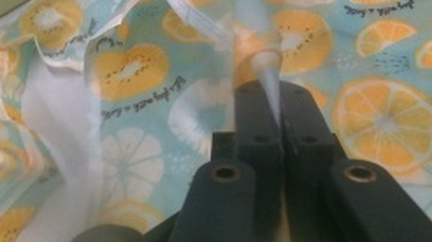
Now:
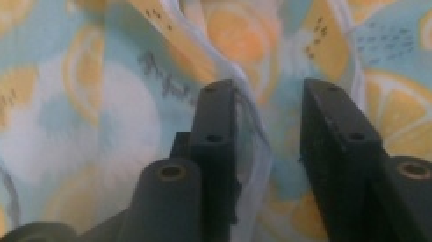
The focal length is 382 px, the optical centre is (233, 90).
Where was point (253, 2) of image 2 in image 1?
[309, 40]
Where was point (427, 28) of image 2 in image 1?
[419, 56]
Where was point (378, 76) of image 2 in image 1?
[389, 82]
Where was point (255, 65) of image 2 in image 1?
[311, 77]
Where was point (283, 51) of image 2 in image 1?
[328, 69]
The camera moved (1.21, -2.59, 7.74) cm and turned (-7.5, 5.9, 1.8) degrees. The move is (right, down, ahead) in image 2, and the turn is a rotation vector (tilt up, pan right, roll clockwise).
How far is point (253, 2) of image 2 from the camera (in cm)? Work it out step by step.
In image 1: (309, 40)
Lens distortion: small
Without the rotation = (309, 40) rotated by (7.5, -5.9, -1.8) degrees = (268, -13)
Disparity in x = 268 - 253 = 15 px
Pixels from centre = 268 - 233 = 35 px
Depth = (focal length * move right - pixels from centre * move ahead) / disparity = (382 * 1.21 - 35 * 7.74) / 15 = (462.22 - 270.9) / 15 = 191.32 / 15 = 12.8 cm
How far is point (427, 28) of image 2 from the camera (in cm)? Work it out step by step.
In image 1: (419, 56)
Lens distortion: small
Without the rotation = (419, 56) rotated by (7.5, -5.9, -1.8) degrees = (374, 2)
Disparity in x = 374 - 427 = -53 px
Pixels from centre = 374 - 233 = 141 px
Depth = (focal length * move right - pixels from centre * move ahead) / disparity = (382 * 1.21 - 141 * 7.74) / (-53) = (462.22 - 1091.34) / (-53) = -629.12 / (-53) = 11.9 cm
